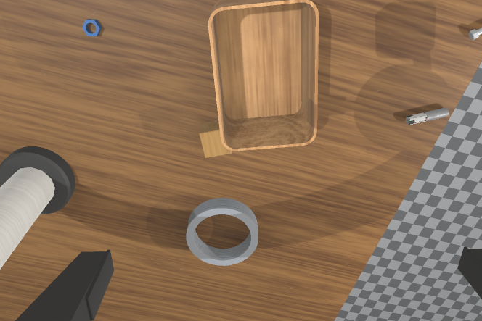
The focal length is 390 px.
how far forward must the claw go to be level with the bin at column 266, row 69
[mm]
355 mm
How far left or right should I steer the arm to line up with the battery? [mm]
right: 209 mm
Report fingertip-to-cube range. [mm]
347 mm
What move do the gripper fingers need, in their own frame, to reach the nut? [mm]
left: 165 mm; up: 14 mm; forward: 351 mm
How far are the tips of the gripper jaws from the surface at column 105, row 71? [mm]
391 mm
the move, not forward, that aims the claw at the surface at column 222, row 42? [mm]
left: 24 mm; up: 2 mm
